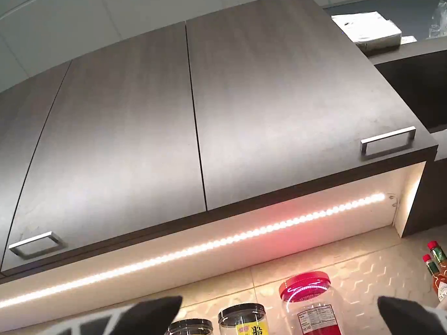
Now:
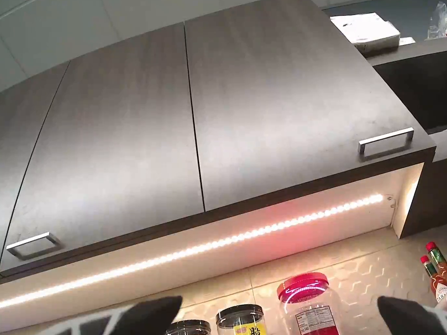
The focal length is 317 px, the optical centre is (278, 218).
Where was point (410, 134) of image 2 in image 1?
[412, 133]
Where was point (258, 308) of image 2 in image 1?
[260, 307]
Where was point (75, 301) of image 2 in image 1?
[76, 300]
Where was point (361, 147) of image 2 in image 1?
[363, 146]
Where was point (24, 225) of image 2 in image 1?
[27, 224]
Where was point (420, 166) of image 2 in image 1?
[422, 164]
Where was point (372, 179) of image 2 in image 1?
[374, 178]
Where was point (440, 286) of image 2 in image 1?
[442, 284]
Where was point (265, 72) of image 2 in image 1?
[267, 71]
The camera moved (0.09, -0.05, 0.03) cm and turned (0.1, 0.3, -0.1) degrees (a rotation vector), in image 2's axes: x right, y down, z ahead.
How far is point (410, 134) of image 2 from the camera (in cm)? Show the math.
Same point in image 1: (412, 133)
Lens distortion: small
With the camera's turn undone = (412, 133) rotated by (-0.1, -0.3, 0.1) degrees = (410, 134)
Disparity in x = 410 - 410 = 0 px, too small to triangulate
Depth ≈ 59.2 cm
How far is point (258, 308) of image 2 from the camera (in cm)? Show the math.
Same point in image 1: (260, 307)
Lens distortion: small
With the camera's turn undone = (260, 307) rotated by (-0.1, -0.3, 0.1) degrees = (258, 308)
Disparity in x = 258 - 258 = 0 px, too small to triangulate
Depth ≈ 62.7 cm
